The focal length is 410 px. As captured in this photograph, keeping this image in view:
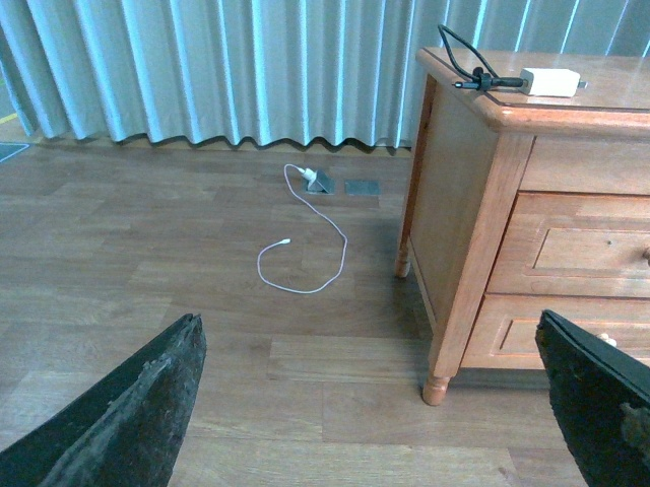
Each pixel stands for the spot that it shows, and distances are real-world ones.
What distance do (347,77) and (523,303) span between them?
50.38 inches

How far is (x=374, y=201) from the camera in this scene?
1349 millimetres

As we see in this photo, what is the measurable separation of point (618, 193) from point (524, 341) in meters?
0.24

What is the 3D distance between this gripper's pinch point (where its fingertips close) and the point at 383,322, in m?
0.80

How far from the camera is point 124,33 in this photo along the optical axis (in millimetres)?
1466

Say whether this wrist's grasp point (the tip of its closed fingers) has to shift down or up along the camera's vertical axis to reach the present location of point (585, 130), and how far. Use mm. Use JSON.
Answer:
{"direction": "up", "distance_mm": 140}

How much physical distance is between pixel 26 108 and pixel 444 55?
176.1cm

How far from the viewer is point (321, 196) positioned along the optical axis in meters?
1.38

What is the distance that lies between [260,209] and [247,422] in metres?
0.74

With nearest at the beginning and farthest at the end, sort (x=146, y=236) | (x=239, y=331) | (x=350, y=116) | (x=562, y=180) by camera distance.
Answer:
(x=562, y=180) → (x=239, y=331) → (x=146, y=236) → (x=350, y=116)

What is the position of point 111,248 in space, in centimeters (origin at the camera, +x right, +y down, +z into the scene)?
(-57.7, -0.3, 108.8)

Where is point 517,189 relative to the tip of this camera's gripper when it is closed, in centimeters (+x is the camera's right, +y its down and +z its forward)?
(20.6, -8.9, 34.9)

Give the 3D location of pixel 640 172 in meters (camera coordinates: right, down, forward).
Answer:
(0.346, -0.084, 0.439)

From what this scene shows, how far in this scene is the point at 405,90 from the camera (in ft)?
5.17

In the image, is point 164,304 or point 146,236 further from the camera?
point 146,236

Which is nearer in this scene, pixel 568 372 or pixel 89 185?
pixel 568 372

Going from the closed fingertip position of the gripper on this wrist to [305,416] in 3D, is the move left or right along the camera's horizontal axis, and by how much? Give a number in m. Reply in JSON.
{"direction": "left", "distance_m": 0.042}

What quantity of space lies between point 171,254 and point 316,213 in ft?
1.47

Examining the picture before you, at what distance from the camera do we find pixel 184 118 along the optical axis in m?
1.65

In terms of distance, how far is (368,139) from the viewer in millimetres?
1715

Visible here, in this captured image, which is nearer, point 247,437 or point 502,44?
point 247,437

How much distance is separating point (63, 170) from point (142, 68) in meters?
0.49

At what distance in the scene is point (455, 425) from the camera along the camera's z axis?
67.1 centimetres

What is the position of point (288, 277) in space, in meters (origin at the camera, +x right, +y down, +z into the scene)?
(-0.088, 0.069, 1.001)

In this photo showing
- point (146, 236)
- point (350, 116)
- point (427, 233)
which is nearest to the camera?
point (427, 233)

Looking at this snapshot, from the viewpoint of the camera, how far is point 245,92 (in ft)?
5.24

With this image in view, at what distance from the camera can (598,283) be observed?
0.52m
